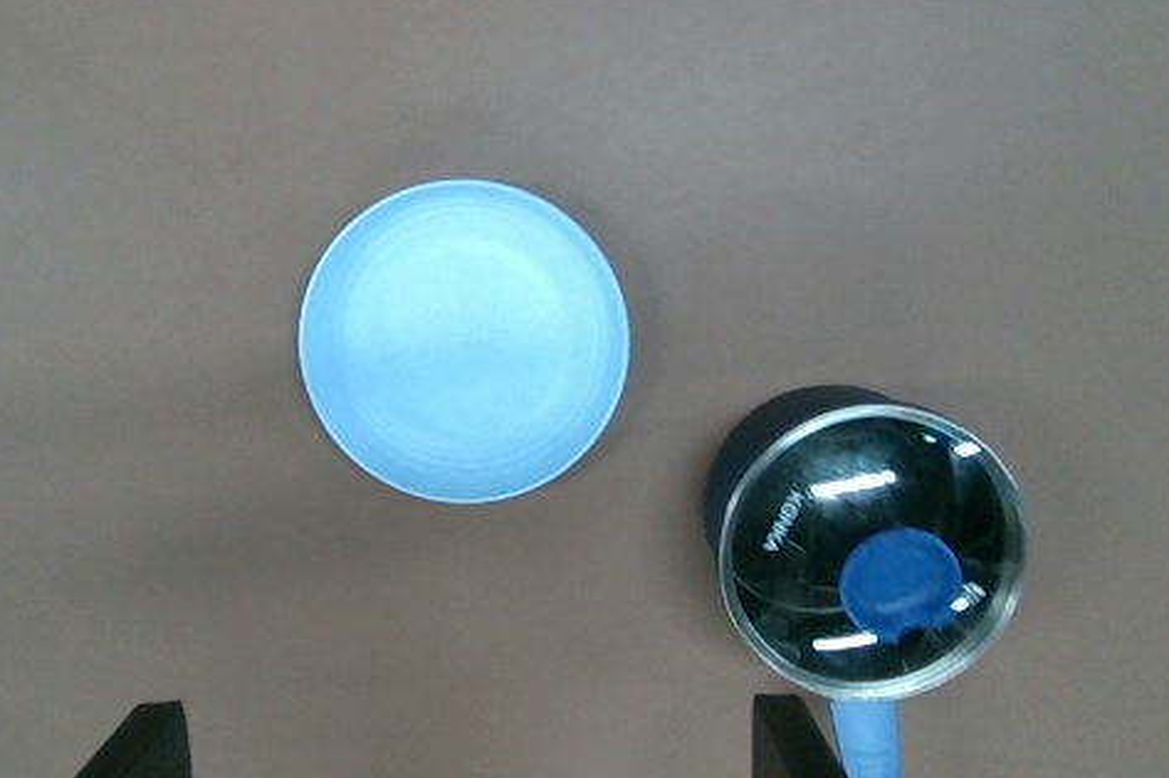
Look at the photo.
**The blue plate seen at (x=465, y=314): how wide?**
Looks like 200 millimetres.

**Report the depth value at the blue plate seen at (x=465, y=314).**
I'd say 592 millimetres.

